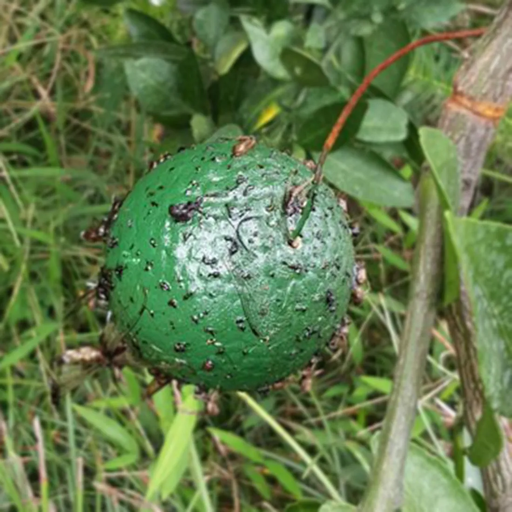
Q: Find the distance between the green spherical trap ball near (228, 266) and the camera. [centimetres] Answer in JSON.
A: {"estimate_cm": 47.5}
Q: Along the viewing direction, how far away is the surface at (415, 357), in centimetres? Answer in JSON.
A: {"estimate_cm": 58.5}
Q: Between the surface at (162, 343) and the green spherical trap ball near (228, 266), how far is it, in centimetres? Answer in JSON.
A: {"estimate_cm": 3.6}
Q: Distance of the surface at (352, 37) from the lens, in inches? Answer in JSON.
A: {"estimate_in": 28.0}
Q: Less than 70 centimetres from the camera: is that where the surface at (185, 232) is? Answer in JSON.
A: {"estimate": true}
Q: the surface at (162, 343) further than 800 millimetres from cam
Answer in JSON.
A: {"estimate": false}
